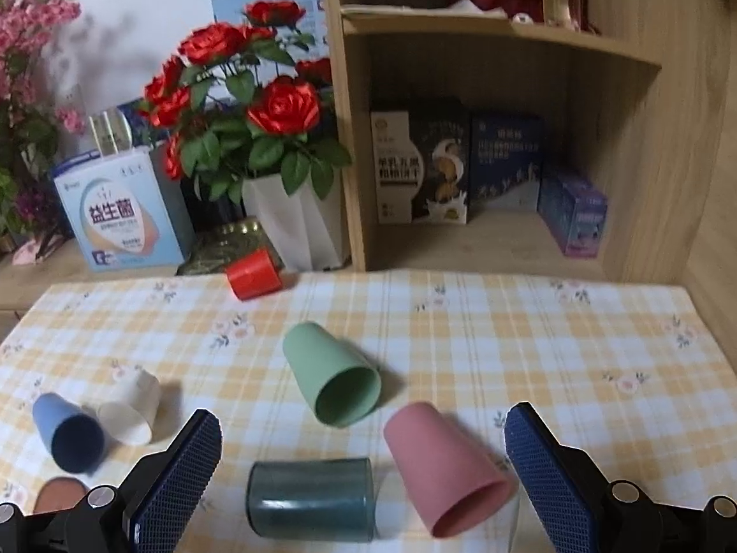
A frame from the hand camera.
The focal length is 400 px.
Now determine: the green cup at pixel 318,367 or the red cup at pixel 254,277, which is farther from the camera?
It's the red cup.
Ignore everything else; how wide is the green cup at pixel 318,367? I need it in cm.
That'd be about 6.3 centimetres.
How long is the green cup at pixel 318,367 at its longest point? I need it in cm.
It comes to about 11.4 centimetres.
Estimate the true distance between the teal cup at pixel 293,499 and the red cup at pixel 254,277. I need it in cm.
roughly 33.7 centimetres
Which one is farther, camera-wise: the white flowerpot at pixel 303,228 or the pink cup at pixel 456,488?
The white flowerpot is further.
The teal cup at pixel 293,499 is how far from the camera? I need it in cm.
About 25.0 centimetres from the camera.
